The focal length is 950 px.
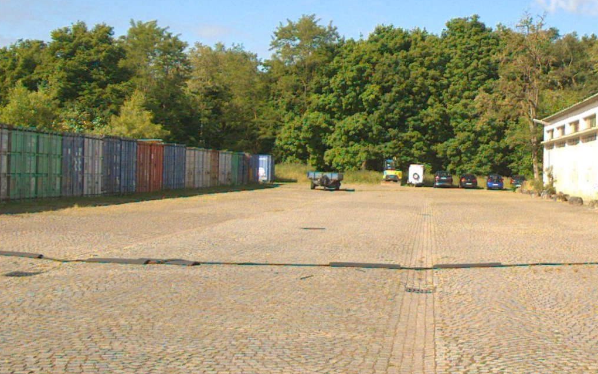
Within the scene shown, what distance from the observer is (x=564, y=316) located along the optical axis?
33.9 feet

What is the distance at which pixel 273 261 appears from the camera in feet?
53.6

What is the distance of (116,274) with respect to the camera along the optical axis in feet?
47.0

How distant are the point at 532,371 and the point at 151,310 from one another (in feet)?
15.3

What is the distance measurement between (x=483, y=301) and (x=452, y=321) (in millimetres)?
1699

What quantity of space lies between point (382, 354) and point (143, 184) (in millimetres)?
41493

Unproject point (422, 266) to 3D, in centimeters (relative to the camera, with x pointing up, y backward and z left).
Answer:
(-134, -1668, -219)

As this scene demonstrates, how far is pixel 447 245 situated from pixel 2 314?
12.2 m

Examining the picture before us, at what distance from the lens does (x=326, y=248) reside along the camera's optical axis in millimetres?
19010

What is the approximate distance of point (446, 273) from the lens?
1523 centimetres

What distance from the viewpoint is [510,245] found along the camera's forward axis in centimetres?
2010

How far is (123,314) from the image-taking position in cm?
1027

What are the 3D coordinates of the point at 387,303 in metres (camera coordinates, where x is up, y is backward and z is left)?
(-1.38, -11.73, -1.10)

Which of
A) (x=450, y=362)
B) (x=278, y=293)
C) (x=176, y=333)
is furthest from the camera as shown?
(x=278, y=293)

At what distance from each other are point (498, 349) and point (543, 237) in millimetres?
14569

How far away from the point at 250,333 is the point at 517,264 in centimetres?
842

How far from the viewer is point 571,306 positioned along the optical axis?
11165 millimetres

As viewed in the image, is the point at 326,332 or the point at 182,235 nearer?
the point at 326,332

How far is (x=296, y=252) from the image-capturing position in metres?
18.1

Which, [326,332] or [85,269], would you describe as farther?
[85,269]

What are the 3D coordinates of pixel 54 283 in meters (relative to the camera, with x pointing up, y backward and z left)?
(-1.24, -13.17, 3.29)

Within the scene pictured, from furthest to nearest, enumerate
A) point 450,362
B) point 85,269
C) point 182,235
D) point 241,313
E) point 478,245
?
point 182,235 → point 478,245 → point 85,269 → point 241,313 → point 450,362
